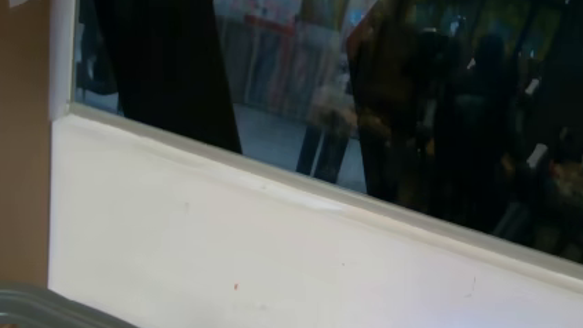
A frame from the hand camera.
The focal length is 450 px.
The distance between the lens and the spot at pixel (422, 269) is 654 mm.
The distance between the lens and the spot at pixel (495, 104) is 606 mm.
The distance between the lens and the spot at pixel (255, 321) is 760 mm.
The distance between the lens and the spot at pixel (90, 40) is 742 mm.
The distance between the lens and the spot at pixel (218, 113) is 719 mm.
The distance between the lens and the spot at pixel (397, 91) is 639 mm.
